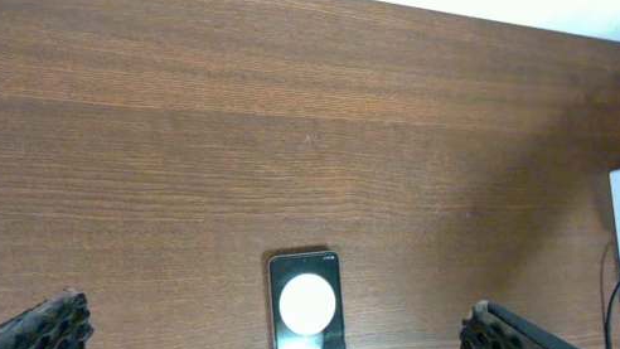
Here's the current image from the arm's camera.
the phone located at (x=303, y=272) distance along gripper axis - 24.3 centimetres
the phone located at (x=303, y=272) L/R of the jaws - Right
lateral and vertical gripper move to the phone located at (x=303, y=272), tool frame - Right 1.6 centimetres; down 18.4 centimetres
